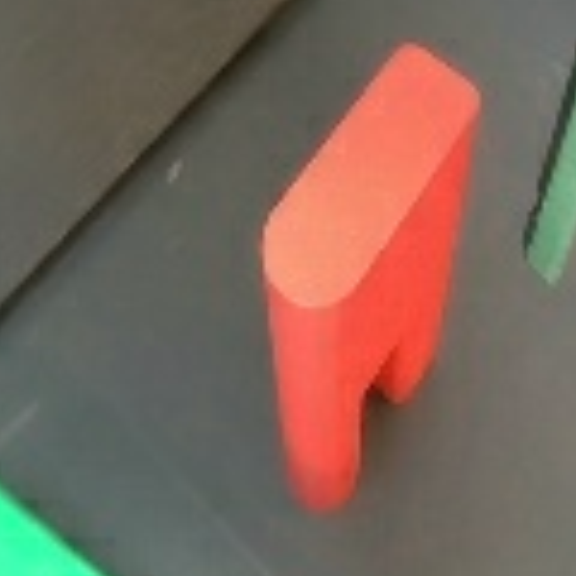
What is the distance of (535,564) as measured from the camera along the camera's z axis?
0.235 meters

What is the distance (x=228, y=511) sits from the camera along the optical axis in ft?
0.814

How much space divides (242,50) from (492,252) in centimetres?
12.7

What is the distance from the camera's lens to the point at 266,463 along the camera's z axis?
0.831 ft

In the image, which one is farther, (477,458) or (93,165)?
(93,165)

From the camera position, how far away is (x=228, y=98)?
315 millimetres

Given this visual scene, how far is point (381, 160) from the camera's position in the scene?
0.569 feet

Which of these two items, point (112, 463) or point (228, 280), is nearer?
point (112, 463)

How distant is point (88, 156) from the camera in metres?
0.285

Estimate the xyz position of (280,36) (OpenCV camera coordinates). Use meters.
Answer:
(-0.003, -0.084, 0.328)

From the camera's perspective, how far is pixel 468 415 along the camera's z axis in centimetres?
25.5

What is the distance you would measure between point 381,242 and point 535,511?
0.374ft

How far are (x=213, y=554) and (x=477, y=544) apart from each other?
83 mm

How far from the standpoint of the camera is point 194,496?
251 mm

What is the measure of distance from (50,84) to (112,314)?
67 mm

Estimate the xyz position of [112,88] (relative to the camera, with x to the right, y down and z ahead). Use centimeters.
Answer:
(-6.7, -5.7, 28.8)

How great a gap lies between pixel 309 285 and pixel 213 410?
10.9 cm

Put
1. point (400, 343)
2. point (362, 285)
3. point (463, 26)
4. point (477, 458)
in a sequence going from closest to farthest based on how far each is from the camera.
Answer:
point (362, 285) → point (400, 343) → point (477, 458) → point (463, 26)

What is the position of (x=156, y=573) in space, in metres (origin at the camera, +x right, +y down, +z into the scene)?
(-0.040, 0.066, 0.242)

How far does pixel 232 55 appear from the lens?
1.029 feet

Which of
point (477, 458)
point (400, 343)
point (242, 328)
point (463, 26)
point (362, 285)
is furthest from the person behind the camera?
point (463, 26)

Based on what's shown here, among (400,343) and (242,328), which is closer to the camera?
(400,343)

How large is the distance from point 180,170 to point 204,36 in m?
0.043
